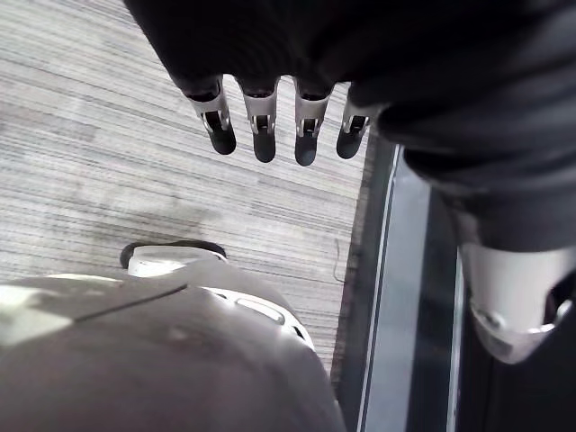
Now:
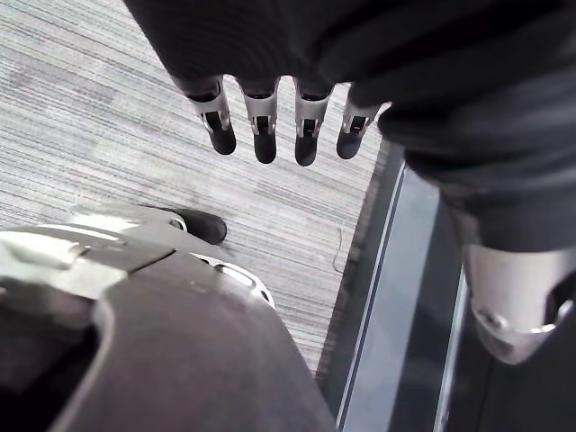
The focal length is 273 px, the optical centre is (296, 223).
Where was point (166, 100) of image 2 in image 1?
[150, 131]
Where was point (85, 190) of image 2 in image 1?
[76, 235]
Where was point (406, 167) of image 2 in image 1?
[395, 175]
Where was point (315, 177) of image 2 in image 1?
[307, 191]
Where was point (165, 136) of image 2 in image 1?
[152, 168]
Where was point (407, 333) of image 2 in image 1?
[413, 335]
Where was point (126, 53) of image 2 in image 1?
[103, 87]
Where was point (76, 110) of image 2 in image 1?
[56, 152]
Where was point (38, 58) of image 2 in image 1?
[10, 102]
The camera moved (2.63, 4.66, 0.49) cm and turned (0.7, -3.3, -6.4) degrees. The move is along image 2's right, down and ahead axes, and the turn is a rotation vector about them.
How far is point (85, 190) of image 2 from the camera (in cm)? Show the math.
Match in image 1: (76, 235)
Lens distortion: small
With the camera's turn undone = (76, 235) rotated by (-0.7, 3.3, 6.4) degrees = (101, 215)
Disparity in y = 215 - 190 = 25 px
Pixels from centre = 215 - 223 = -8 px
Depth = (focal length * move down - pixels from centre * move ahead) / disparity = (273 * 4.66 - (-8) * 0.49) / 25 = (1272.18 - (-3.92)) / 25 = 1276.1 / 25 = 51.0 cm
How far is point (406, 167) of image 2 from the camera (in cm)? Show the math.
Match in image 1: (395, 175)
Lens distortion: small
With the camera's turn undone = (395, 175) rotated by (-0.7, 3.3, 6.4) degrees = (418, 190)
Disparity in y = 190 - 167 = 23 px
Pixels from centre = 190 - 223 = -33 px
Depth = (focal length * move down - pixels from centre * move ahead) / disparity = (273 * 4.66 - (-33) * 0.49) / 23 = (1272.18 - (-16.17)) / 23 = 1288.35 / 23 = 56.0 cm
